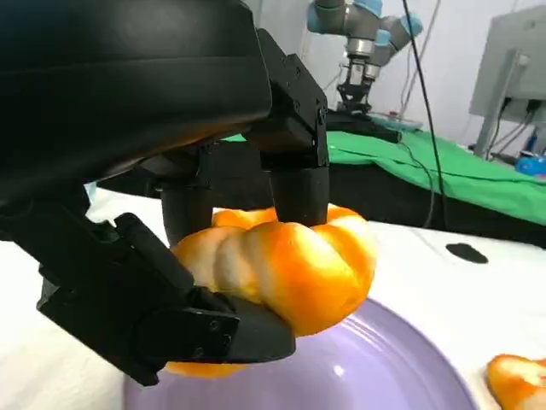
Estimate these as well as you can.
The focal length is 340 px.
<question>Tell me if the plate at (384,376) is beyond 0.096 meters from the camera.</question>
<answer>Yes</answer>
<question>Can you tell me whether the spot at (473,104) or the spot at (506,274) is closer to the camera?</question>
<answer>Should be the spot at (506,274).</answer>
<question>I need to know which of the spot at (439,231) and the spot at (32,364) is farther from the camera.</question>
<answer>the spot at (439,231)</answer>
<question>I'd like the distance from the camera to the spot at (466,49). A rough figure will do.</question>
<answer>1.47 meters from the camera.</answer>
